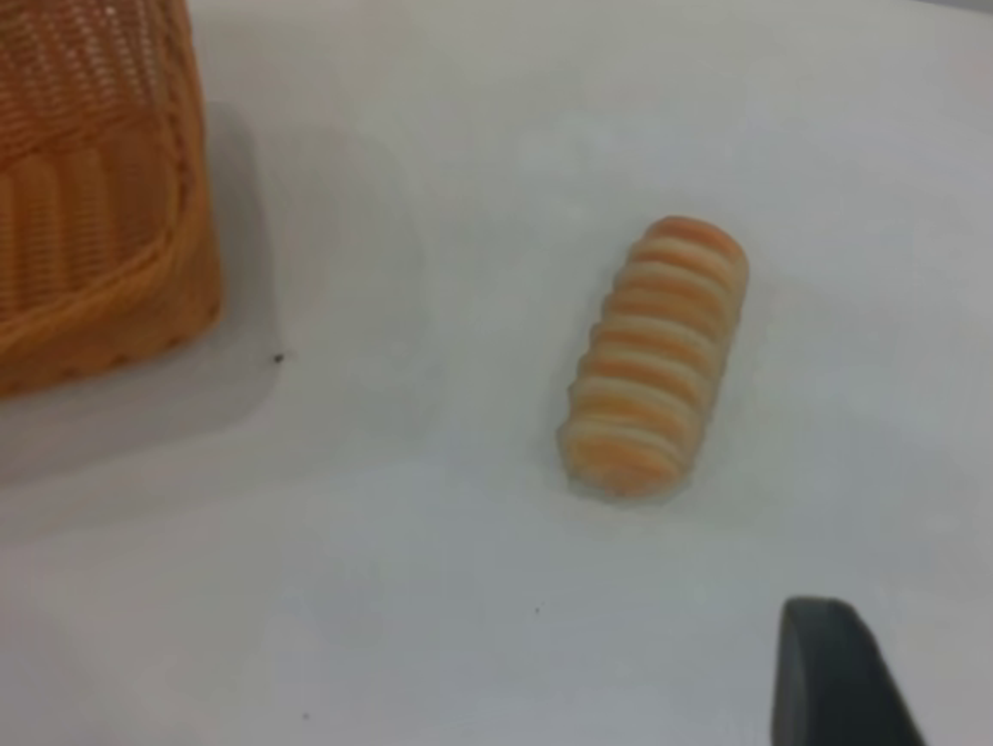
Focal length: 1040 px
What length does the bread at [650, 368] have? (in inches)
5.5
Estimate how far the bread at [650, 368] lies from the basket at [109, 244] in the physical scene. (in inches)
11.1
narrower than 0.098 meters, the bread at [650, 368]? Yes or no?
Yes
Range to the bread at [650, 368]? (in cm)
46.4
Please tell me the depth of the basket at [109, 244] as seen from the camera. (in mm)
530
